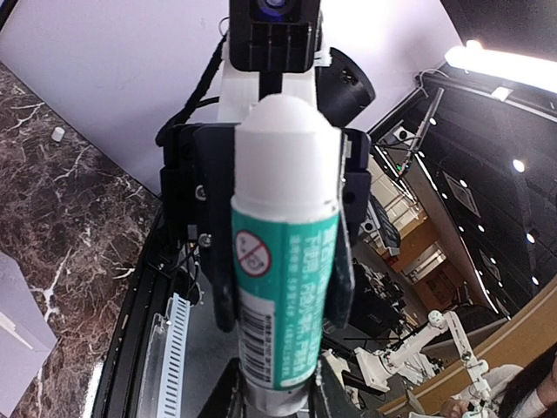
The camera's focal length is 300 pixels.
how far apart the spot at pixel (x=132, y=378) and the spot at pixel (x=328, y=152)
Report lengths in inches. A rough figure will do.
About 17 inches.

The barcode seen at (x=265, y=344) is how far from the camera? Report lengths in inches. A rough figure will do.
About 3 inches.

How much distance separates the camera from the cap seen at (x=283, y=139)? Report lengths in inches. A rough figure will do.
About 2 inches.

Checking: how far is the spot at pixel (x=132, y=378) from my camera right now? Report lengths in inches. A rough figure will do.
About 13 inches.

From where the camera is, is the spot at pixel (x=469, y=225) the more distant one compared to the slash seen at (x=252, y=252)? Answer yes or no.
Yes.

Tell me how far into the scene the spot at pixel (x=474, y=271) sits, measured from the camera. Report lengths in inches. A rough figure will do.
About 207 inches.

